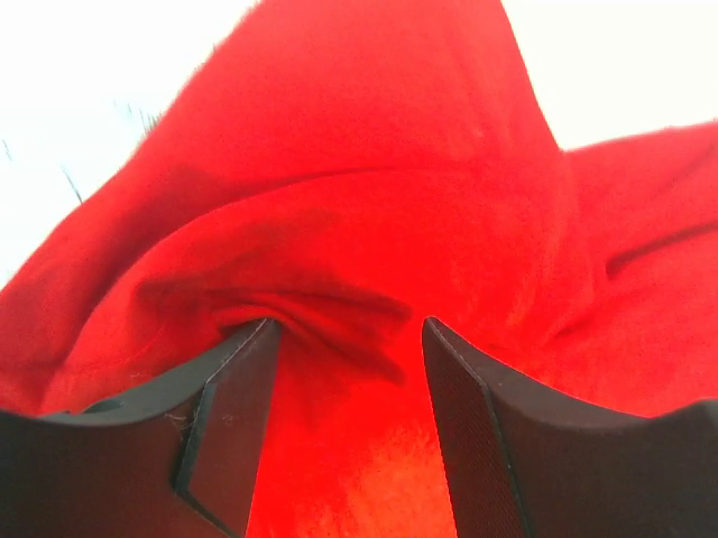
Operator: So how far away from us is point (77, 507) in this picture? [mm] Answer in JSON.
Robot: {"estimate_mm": 49}
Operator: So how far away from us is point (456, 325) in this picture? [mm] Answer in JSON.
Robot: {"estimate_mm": 161}
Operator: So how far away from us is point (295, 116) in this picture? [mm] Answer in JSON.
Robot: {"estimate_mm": 132}
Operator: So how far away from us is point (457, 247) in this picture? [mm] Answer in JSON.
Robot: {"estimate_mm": 150}
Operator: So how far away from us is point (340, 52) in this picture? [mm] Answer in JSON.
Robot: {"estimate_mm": 131}
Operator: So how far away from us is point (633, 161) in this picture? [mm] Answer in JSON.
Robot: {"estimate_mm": 171}
